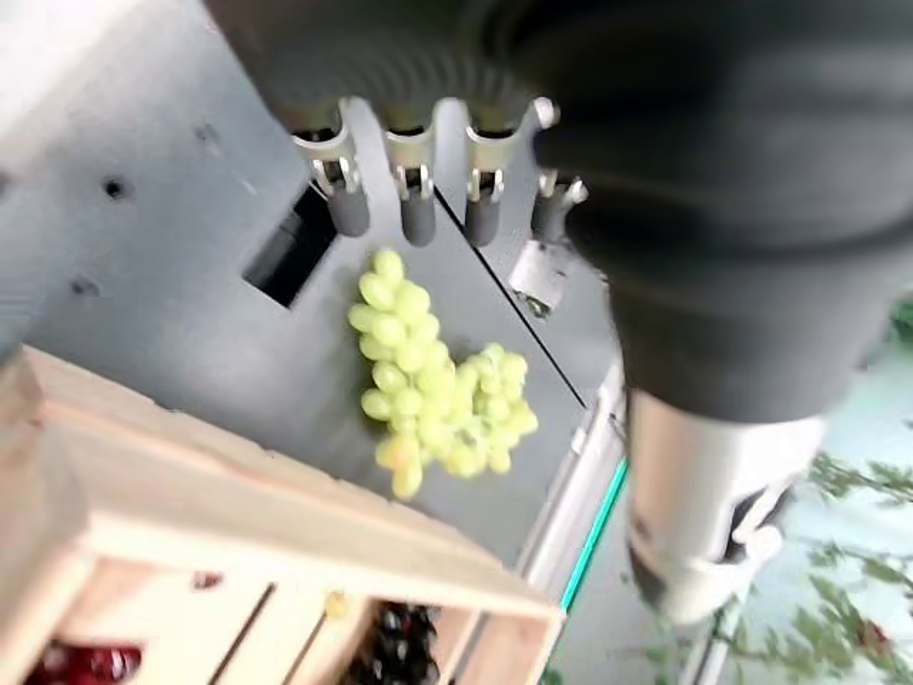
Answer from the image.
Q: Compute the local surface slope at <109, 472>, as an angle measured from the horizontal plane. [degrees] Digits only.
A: 86
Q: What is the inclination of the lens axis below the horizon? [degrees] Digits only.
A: 40
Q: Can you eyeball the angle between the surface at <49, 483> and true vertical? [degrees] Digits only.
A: 1
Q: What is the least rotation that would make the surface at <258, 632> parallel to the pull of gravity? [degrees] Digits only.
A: 89
